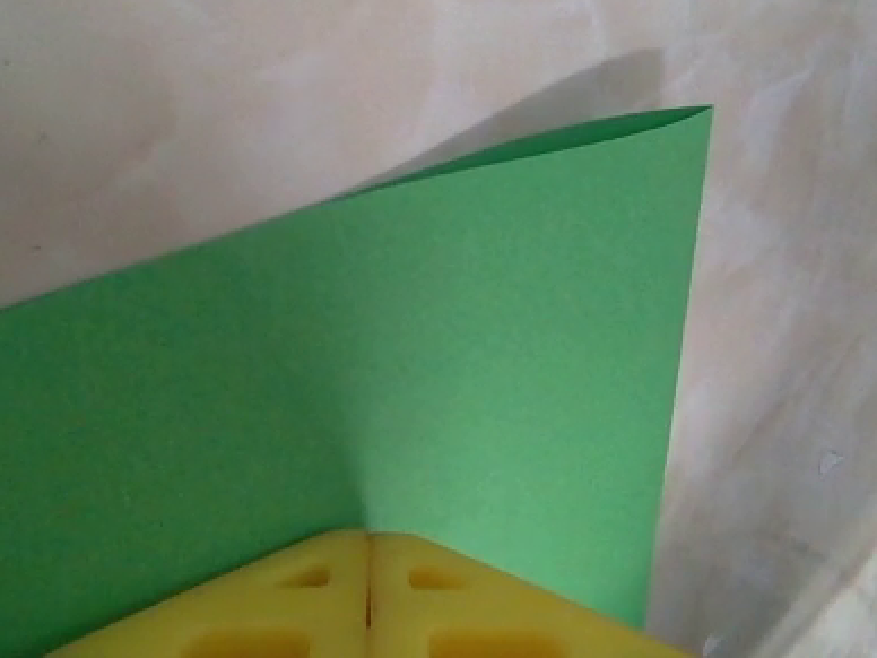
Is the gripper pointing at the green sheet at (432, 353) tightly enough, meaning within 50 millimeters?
Yes.
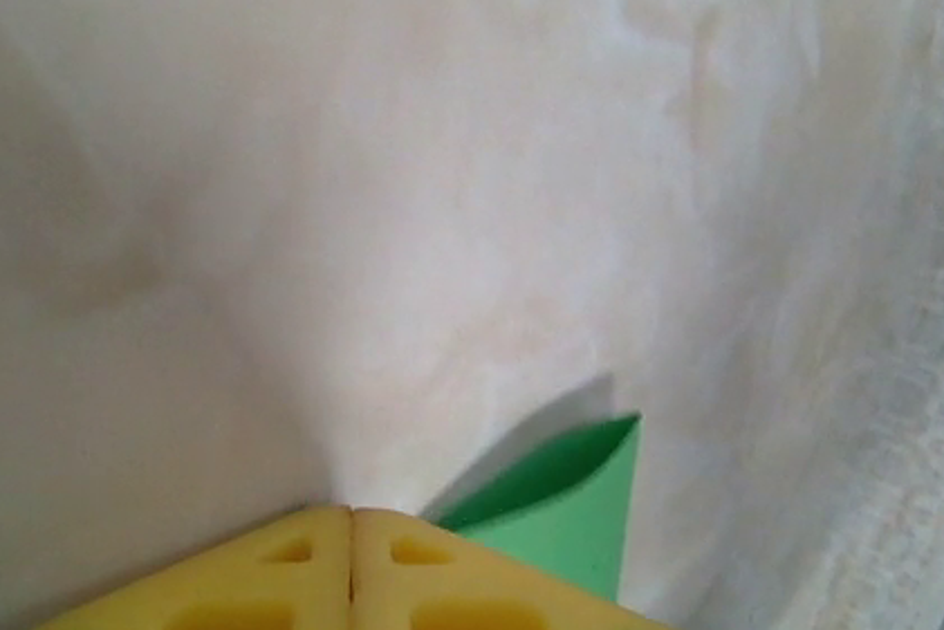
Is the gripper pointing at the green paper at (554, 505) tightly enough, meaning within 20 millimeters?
No.
